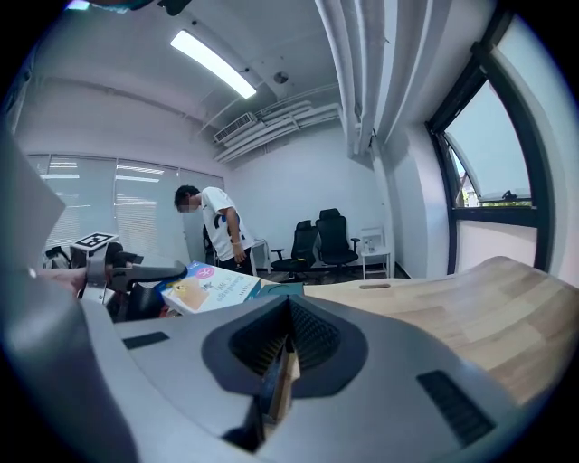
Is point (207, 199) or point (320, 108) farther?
point (320, 108)

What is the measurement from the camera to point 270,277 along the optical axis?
8.996 feet

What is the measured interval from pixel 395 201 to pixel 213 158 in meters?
3.777

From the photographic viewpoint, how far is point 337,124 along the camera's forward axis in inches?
86.57

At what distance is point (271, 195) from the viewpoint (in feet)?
9.316

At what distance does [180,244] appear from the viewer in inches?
80.85

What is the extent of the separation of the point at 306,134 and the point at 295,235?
208.1cm

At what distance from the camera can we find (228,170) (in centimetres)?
319.7

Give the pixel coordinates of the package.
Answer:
[213,286]

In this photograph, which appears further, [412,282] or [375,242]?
[375,242]

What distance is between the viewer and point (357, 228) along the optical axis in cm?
225.3

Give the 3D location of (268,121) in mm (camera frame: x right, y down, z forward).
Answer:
(-415, -2018, 2177)

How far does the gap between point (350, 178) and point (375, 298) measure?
2.300 meters

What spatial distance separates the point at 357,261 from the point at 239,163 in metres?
3.510

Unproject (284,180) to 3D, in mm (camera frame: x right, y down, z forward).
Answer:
(-117, -985, 2713)

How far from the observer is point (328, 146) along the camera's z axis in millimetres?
2322

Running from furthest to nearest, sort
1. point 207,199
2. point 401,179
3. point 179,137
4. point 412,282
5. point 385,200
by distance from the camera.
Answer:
point 179,137
point 385,200
point 401,179
point 207,199
point 412,282

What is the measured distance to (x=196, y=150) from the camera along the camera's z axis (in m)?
2.383
